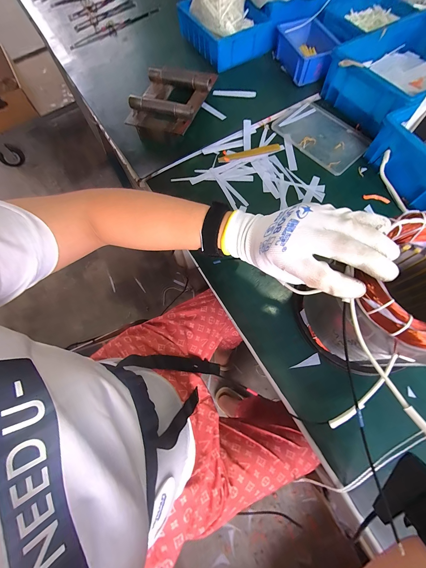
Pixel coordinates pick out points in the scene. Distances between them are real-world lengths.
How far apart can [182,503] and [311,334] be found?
35.9cm

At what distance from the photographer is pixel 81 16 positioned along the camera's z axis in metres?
0.682

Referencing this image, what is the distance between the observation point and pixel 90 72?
0.585 meters

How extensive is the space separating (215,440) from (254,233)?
44.6cm

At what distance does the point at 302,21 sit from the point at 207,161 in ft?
1.402

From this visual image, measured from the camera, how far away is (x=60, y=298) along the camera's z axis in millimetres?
1225

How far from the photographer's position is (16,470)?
160 millimetres

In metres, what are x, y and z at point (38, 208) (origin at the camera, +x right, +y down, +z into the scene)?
(-0.194, -0.084, 0.251)

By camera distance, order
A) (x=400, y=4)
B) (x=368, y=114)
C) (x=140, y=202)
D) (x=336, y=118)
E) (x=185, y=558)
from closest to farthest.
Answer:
(x=140, y=202) → (x=368, y=114) → (x=336, y=118) → (x=400, y=4) → (x=185, y=558)

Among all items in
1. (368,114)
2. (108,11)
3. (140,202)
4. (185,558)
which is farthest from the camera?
(185,558)

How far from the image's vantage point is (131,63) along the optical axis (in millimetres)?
605

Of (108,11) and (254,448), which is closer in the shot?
(254,448)

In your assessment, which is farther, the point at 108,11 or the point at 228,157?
the point at 108,11

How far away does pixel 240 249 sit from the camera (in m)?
0.261

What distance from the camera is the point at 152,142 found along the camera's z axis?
0.467 meters

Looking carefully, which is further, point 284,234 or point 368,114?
point 368,114

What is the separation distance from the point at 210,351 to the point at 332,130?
1.933ft

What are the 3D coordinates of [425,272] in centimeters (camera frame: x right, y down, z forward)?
(24.1, -1.3, 25.7)

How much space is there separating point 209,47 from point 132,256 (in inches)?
35.02

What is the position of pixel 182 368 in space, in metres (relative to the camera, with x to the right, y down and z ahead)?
(-0.067, 0.186, 0.501)

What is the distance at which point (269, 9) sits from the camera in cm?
51.3

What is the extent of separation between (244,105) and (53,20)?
2.295 ft

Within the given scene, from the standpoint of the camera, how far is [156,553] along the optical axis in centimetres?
36.4
